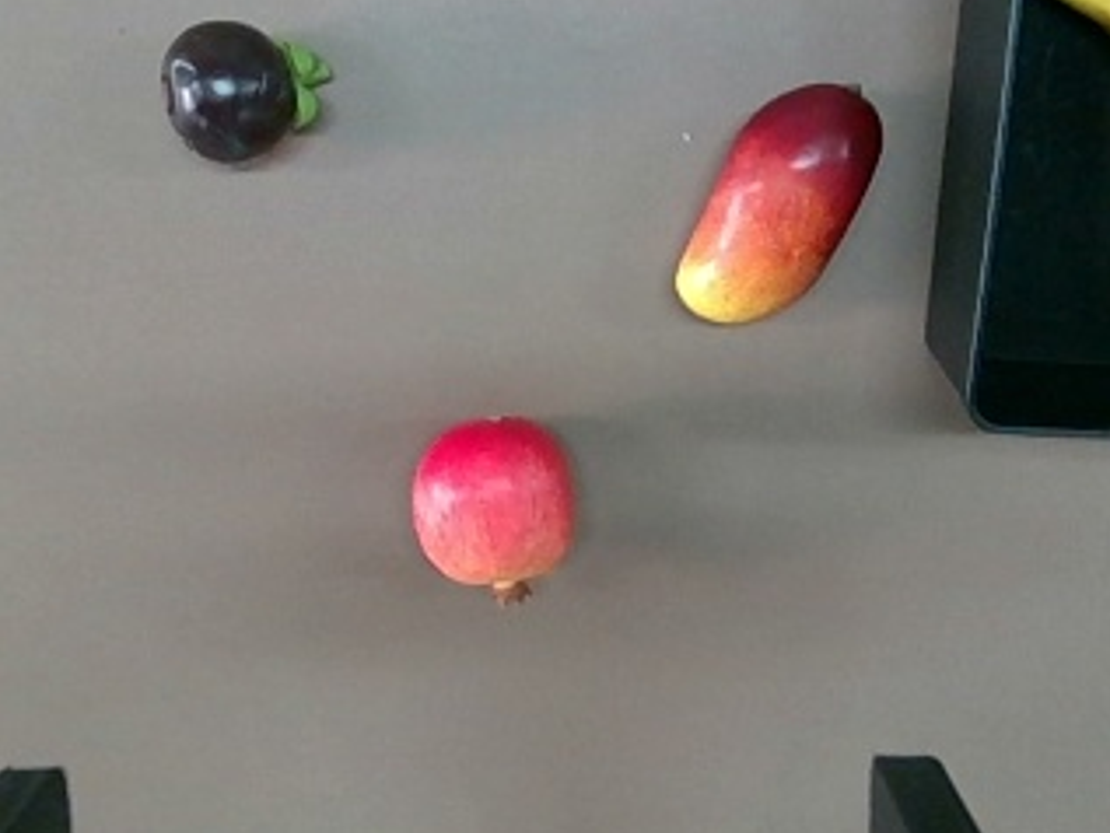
The real-world width of the red fruit at column 495, row 495 is close to 71 mm.
